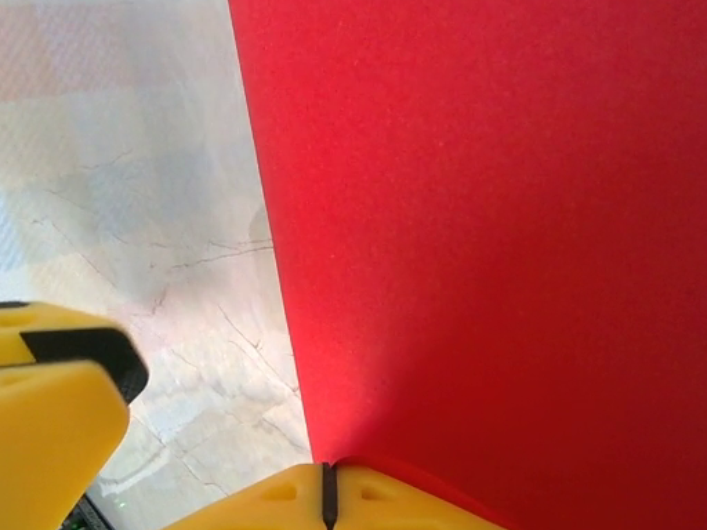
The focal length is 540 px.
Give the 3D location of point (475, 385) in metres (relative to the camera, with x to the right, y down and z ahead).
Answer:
(0.017, 0.017, 0.077)

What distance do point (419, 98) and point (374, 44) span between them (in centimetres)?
1.0

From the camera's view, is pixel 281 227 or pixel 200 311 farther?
pixel 200 311

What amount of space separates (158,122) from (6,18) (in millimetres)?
97

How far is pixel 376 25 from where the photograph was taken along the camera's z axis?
0.239 ft

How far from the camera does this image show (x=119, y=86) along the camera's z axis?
13.4 cm

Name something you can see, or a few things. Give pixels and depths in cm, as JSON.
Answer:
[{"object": "red paper", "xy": [508, 207], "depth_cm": 6.7}]

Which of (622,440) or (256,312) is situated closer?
(622,440)

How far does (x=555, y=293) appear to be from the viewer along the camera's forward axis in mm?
66

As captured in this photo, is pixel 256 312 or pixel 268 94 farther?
pixel 256 312

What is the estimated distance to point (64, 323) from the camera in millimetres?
113

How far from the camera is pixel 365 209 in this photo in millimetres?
83

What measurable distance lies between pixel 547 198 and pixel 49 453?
0.277 feet

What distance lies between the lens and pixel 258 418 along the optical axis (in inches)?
5.54

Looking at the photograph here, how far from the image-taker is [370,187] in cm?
8.1

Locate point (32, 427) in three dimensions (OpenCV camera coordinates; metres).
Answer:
(-0.052, 0.026, 0.083)

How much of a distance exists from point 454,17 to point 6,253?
1.055 ft

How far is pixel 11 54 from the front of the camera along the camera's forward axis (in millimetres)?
184
